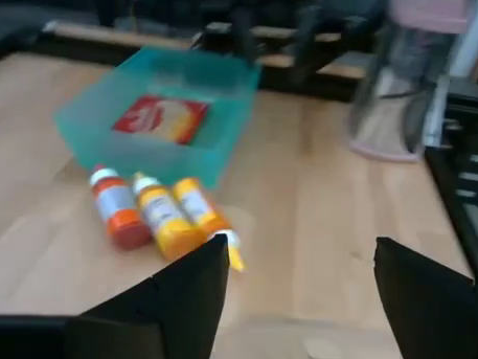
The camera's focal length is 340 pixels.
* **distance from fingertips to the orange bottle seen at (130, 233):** 255 mm.
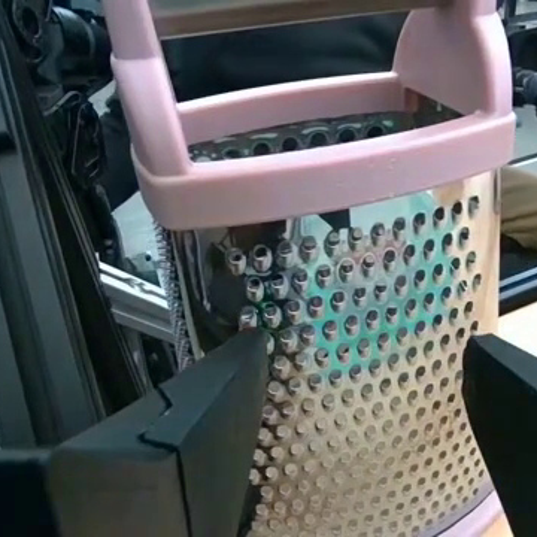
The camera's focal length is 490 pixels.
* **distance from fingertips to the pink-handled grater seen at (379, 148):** 51 mm.
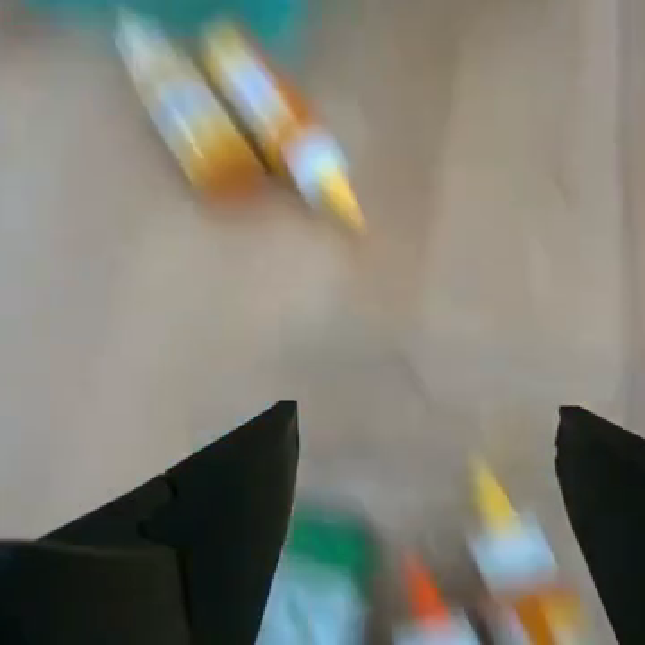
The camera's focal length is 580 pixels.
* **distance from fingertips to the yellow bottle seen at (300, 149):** 203 mm.
